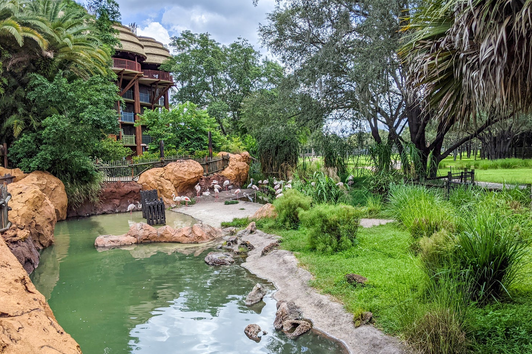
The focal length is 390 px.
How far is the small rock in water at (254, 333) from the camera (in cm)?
551.6
